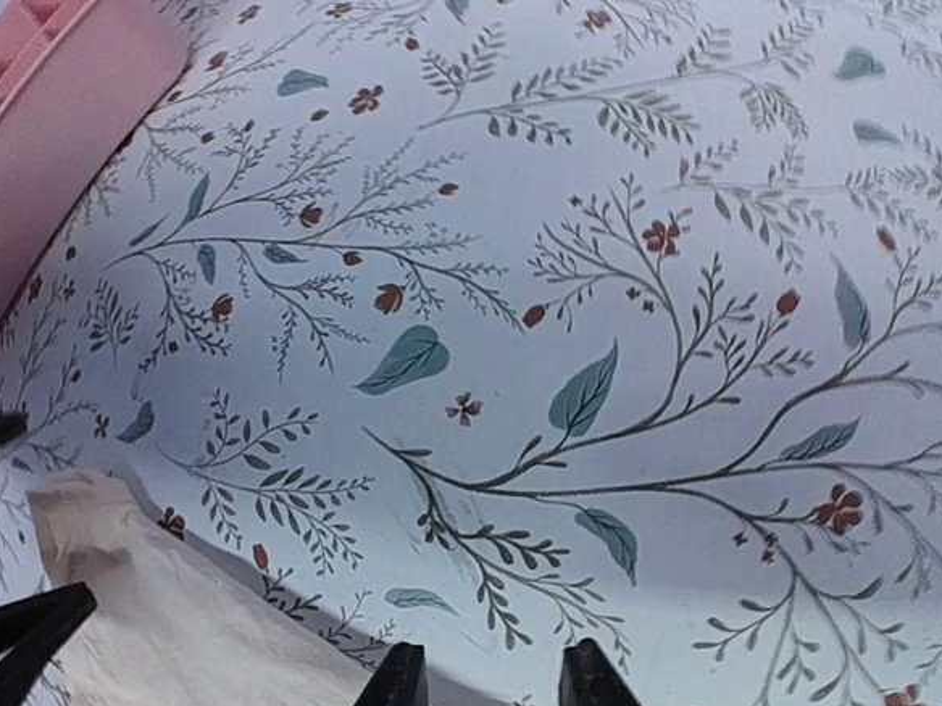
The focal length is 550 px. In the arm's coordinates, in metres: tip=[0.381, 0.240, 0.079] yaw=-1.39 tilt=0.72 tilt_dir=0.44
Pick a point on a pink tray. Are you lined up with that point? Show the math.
Pink tray: pixel (66, 73)
Going straight down, the gripper lands at: (542, 607)
Error right in the picture ≈ -0.218 m
Error up in the picture ≈ 0.237 m
Picture right, in the arm's axes = (cos(yaw), sin(yaw)) = (cos(-1.39), sin(-1.39)) = (0.180, -0.984)
Picture up, in the arm's axes = (-sin(yaw), cos(yaw)) = (0.984, 0.180)
Move = error right * picture right + error up * picture up = -0.218 * (0.180, -0.984) + 0.237 * (0.984, 0.180) = (0.194, 0.257) m
Goal = tip + move = (0.381, 0.240) + (0.194, 0.257) = (0.575, 0.497) m
Distance to move = sqrt(0.194^2 + 0.257^2) = 0.322 m
Lined up (within 0.02 m)? 0.322 >= 0.02, so no
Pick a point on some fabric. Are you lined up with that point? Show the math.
Fabric: pixel (191, 677)
Going straight down, the gripper lands at: (542, 607)
Error right in the picture ≈ -0.129 m
Error up in the picture ≈ -0.036 m
Picture right, in the arm's axes = (cos(yaw), sin(yaw)) = (cos(-1.39), sin(-1.39)) = (0.180, -0.984)
Picture up, in the arm's axes = (-sin(yaw), cos(yaw)) = (0.984, 0.180)
Move = error right * picture right + error up * picture up = -0.129 * (0.180, -0.984) + (-0.036) * (0.984, 0.180) = (-0.059, 0.120) m
Goal = tip + move = (0.381, 0.240) + (-0.059, 0.120) = (0.322, 0.360) m
Distance to move = sqrt((-0.059)^2 + 0.120^2) = 0.134 m
Lined up (within 0.02 m)? 0.134 >= 0.02, so no
